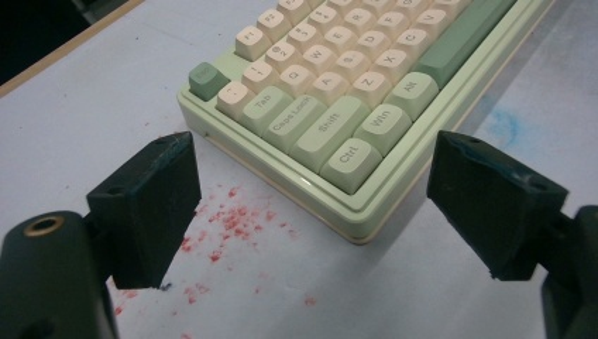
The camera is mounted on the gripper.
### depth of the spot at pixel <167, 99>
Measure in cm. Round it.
24 cm

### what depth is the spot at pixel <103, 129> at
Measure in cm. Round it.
24 cm

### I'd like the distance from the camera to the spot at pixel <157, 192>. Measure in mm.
76 mm

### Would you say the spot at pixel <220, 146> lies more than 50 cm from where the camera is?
No

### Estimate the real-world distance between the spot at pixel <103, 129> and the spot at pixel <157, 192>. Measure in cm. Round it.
20 cm

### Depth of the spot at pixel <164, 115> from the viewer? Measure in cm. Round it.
23 cm

